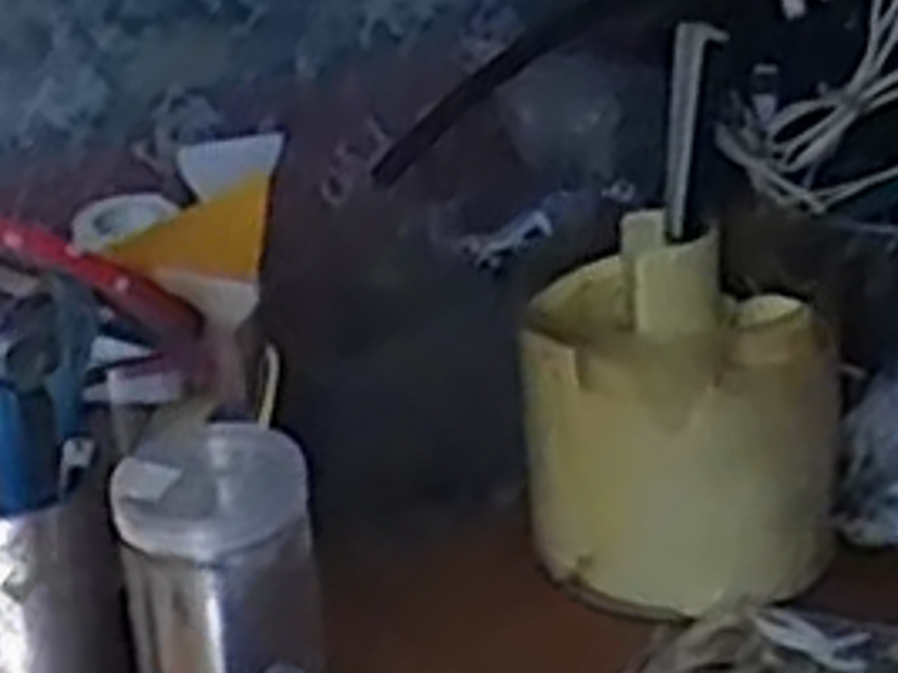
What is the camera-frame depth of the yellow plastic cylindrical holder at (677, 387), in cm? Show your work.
Opposite edges: (662, 209), (662, 617)
Physical size across the line of sight ~ 16.0 cm
Apparent size = 617 - 209 = 408 px
Focal length ~ 1880 px
Depth = focal length * physical size / apparent size = 1880 * 16.0 / 408 = 73.7 cm
